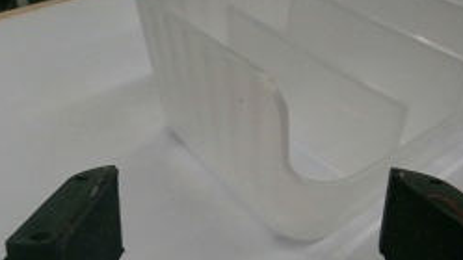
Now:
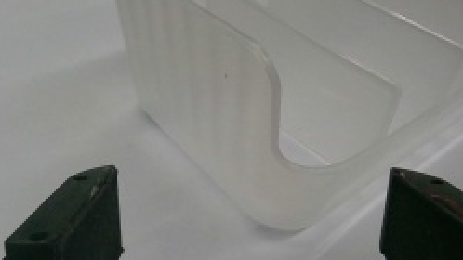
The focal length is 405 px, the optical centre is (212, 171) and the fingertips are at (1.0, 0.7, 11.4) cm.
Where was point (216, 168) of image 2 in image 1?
[237, 182]
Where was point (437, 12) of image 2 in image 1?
[452, 26]
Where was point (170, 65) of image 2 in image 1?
[192, 90]
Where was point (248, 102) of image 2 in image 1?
[261, 123]
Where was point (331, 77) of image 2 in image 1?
[343, 95]
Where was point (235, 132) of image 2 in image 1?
[251, 151]
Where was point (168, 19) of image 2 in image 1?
[189, 50]
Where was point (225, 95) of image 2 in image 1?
[241, 118]
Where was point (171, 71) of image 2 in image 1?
[194, 95]
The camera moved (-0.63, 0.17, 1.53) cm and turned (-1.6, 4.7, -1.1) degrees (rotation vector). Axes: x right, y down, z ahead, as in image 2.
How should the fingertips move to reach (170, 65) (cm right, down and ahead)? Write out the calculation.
In image 1: (192, 90)
Lens distortion: small
With the camera's turn undone = (192, 90) rotated by (1.6, -4.7, 1.1) degrees = (160, 77)
Disparity in y = 77 - 65 = 12 px
Pixels from centre = 77 - 171 = -94 px
Depth = (focal length * move down - pixels from centre * move ahead) / disparity = (405 * 0.17 - (-94) * 1.53) / 12 = (68.85 - (-143.82)) / 12 = 212.67 / 12 = 17.7 cm
Right of the camera = (x - centre x) * depth / focal length = (170 - 212) * 17.7 / 405 = -1.8 cm
Down from the camera = (y - centre y) * depth / focal length = (65 - 171) * 17.7 / 405 = -4.6 cm
From the fingertips = (right, down, depth) - fingertips = (-1.8, -4.6, 17.7) - (1.0, 0.7, 11.4) = (-2.8, -5.3, 6.3) cm
Between the fingers? no
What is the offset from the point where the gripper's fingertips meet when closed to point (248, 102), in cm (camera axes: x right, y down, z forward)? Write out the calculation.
In image 1: (261, 123)
Lens distortion: small
With the camera's turn undone = (261, 123) rotated by (1.6, -4.7, 1.1) degrees = (229, 112)
Disparity in x = 229 - 248 = -19 px
Pixels from centre = 229 - 212 = 17 px
Depth = (focal length * move right - pixels from centre * move ahead) / disparity = (405 * (-0.63) - 17 * 1.53) / (-19) = (-255.15 - 26.01) / (-19) = -281.16 / (-19) = 14.8 cm
Right of the camera = (x - centre x) * depth / focal length = (248 - 212) * 14.8 / 405 = 1.3 cm
Down from the camera = (y - centre y) * depth / focal length = (102 - 171) * 14.8 / 405 = -2.5 cm
From the fingertips = (right, down, depth) - fingertips = (1.3, -2.5, 14.8) - (1.0, 0.7, 11.4) = (0.3, -3.2, 3.4) cm
Between the fingers? no
